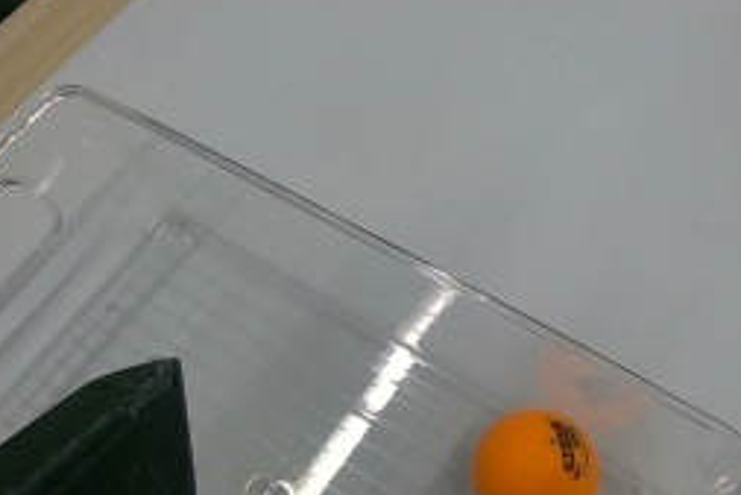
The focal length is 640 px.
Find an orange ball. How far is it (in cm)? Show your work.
Pixel: (537, 461)
Opposite edges: (475, 473), (598, 473)
Span in the image = 598 − 475 = 123 px
Actual span ≈ 3.7 cm
Distance from the camera = focal length × actual span / span in the image = 640 × 3.7 / 123 = 19.3 cm
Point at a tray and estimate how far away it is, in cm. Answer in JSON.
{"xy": [106, 253], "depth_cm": 29.1}
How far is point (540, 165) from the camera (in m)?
0.285
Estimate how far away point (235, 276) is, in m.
0.278
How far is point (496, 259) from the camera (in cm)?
26.9
